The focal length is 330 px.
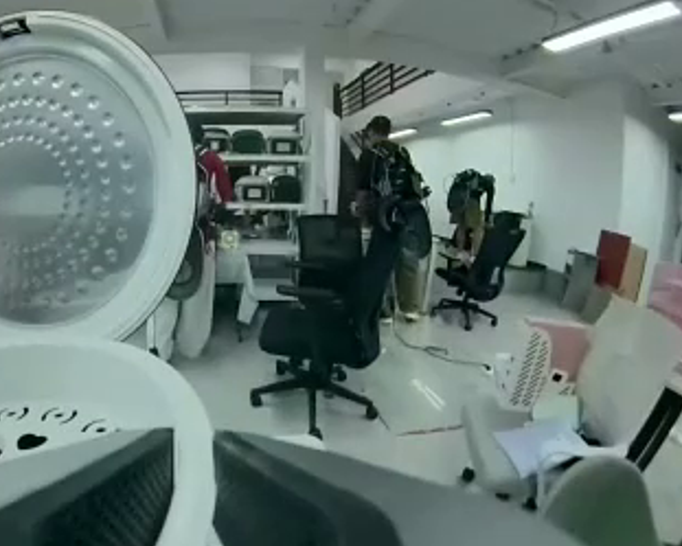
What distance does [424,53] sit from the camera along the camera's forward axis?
11.929ft

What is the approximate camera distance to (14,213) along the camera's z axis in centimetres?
15.2

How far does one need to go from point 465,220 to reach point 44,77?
4717 millimetres

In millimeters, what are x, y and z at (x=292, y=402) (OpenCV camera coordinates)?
(-242, 748, 1871)

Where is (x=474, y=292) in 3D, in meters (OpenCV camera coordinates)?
(1.301, 0.185, 3.415)

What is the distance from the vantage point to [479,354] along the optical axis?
9.477 ft

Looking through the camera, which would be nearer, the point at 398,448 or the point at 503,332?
the point at 398,448

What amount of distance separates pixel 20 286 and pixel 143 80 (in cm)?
17.4

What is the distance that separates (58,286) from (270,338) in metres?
1.47

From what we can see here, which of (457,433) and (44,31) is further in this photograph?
(457,433)

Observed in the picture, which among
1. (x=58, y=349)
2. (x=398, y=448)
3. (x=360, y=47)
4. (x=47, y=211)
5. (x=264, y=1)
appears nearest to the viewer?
(x=58, y=349)

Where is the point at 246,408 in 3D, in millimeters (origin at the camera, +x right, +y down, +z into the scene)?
(-477, 762, 1723)

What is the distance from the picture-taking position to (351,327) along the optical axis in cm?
166.0

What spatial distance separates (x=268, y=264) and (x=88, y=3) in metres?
2.95

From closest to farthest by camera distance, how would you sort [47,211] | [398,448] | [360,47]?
[47,211], [398,448], [360,47]

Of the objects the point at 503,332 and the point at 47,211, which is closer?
the point at 47,211

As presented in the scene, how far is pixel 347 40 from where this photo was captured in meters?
3.30

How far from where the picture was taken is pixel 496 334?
10.940 ft

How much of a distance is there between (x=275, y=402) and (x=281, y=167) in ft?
7.65

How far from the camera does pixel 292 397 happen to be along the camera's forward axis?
6.278 feet

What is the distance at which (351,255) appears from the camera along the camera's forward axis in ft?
8.27

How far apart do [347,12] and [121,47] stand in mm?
3639

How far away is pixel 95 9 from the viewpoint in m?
1.89
